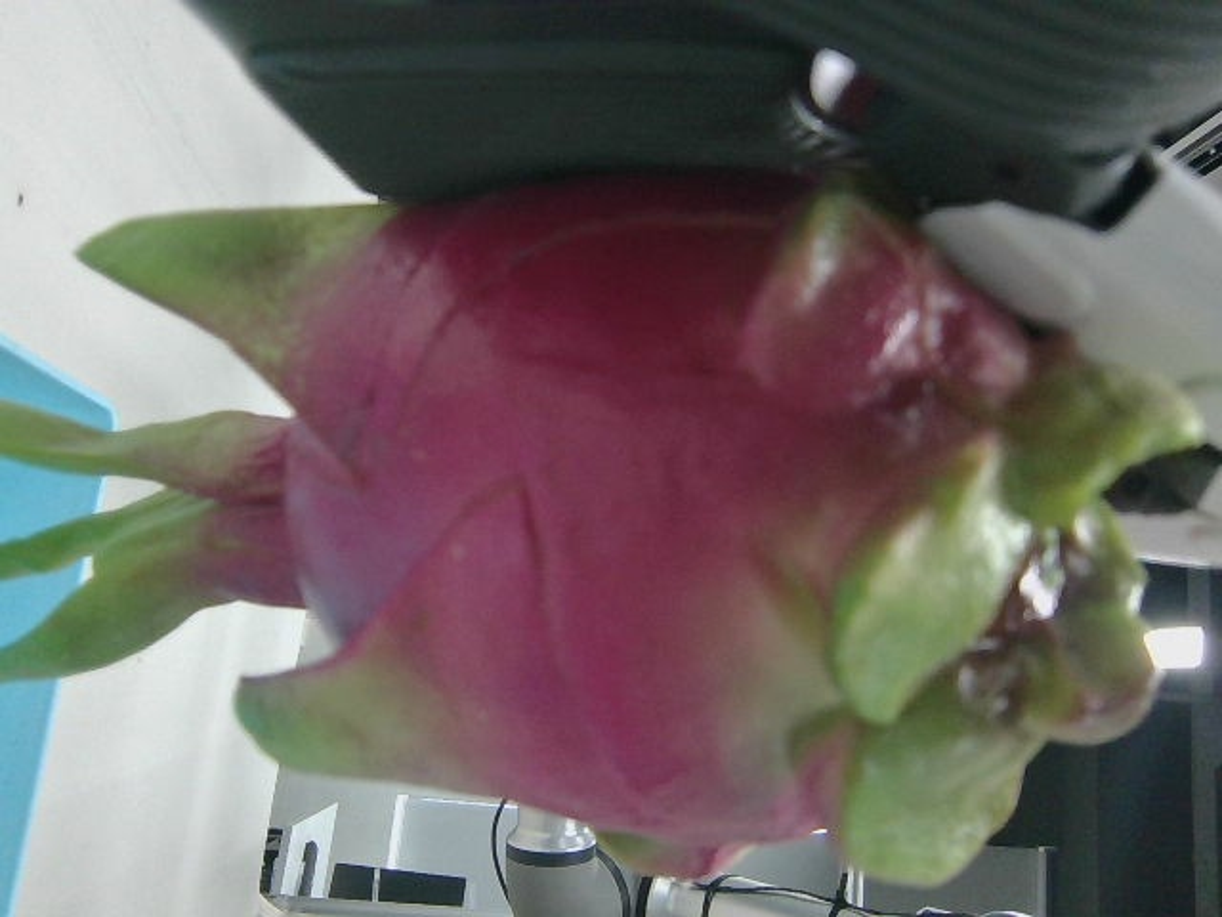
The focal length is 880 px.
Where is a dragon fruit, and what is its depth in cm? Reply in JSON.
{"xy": [697, 533], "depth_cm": 9.1}
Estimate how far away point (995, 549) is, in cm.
8.9
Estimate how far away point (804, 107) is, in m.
0.08
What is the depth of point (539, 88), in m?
0.08
